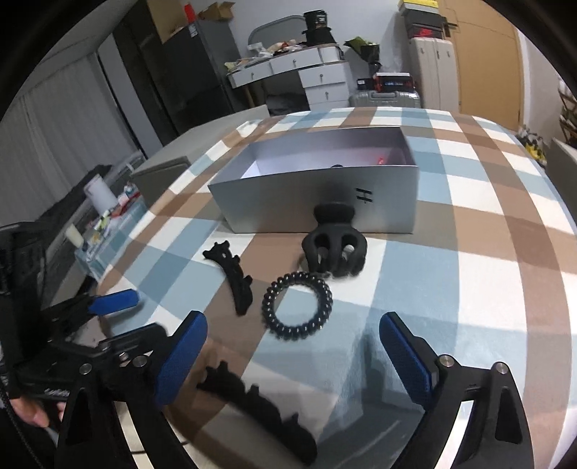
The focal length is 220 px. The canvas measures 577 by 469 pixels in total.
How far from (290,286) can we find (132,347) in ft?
0.408

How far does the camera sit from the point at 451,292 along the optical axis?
126 mm

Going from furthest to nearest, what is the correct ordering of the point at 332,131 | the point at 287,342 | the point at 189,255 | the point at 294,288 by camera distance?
the point at 189,255 → the point at 332,131 → the point at 294,288 → the point at 287,342

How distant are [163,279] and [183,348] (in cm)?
17.3

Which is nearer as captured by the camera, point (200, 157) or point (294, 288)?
point (294, 288)

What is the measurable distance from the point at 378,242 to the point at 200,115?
7.610 feet

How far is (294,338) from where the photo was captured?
140mm

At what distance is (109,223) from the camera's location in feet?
2.265

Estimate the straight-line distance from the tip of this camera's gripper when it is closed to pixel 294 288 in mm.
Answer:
40

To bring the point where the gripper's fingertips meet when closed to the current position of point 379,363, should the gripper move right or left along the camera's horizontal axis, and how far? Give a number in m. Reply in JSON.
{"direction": "right", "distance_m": 0.049}

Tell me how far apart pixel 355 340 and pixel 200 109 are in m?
2.345

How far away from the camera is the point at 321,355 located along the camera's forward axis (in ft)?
0.417

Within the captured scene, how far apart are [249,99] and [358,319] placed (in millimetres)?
2151

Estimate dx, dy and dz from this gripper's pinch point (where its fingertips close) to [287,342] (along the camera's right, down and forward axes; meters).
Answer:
(-0.006, 0.025, 0.010)

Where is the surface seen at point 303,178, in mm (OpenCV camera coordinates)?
(6, -54, 161)

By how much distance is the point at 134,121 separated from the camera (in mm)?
1990

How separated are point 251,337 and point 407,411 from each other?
0.114 meters

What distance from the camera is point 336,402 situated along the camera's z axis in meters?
0.104

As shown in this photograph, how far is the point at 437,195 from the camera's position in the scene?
0.192 meters

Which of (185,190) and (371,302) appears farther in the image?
(185,190)

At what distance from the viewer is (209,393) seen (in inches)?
4.84

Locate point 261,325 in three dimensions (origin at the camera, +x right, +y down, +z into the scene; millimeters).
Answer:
(-24, 54, 153)

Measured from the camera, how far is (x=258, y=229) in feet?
0.722

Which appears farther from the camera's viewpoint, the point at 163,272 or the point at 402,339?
the point at 163,272

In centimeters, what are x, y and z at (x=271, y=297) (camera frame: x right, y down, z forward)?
(-1.8, 3.4, 16.1)

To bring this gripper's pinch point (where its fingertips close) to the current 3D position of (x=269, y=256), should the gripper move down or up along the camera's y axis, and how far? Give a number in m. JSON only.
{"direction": "up", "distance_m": 0.031}

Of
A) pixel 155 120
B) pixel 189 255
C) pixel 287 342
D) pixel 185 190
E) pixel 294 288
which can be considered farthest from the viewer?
pixel 155 120
